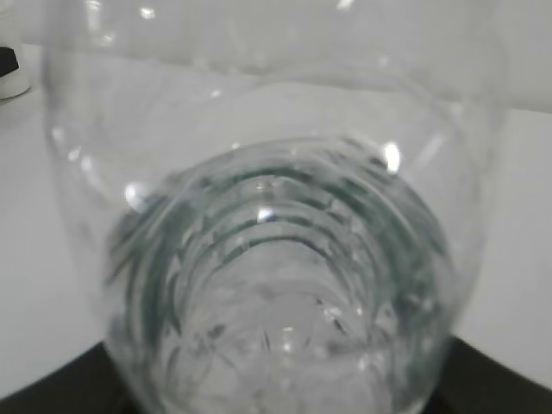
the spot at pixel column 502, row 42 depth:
414 mm
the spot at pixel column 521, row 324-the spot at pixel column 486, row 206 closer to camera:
the spot at pixel column 521, row 324
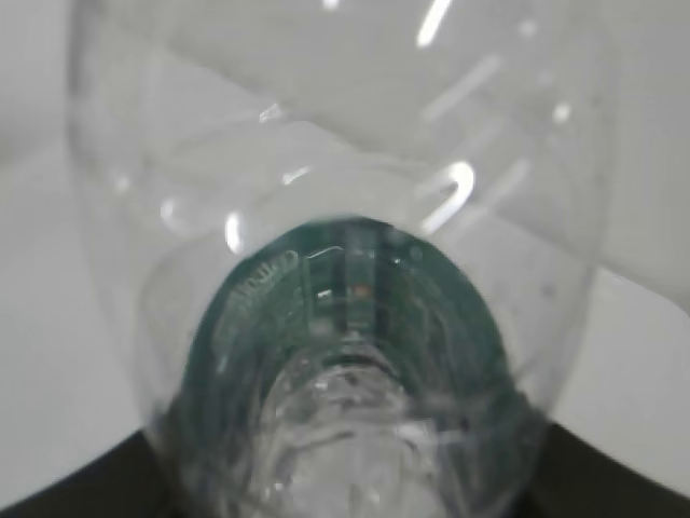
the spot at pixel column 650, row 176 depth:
455 mm
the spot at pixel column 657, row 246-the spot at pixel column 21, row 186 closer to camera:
the spot at pixel column 21, row 186
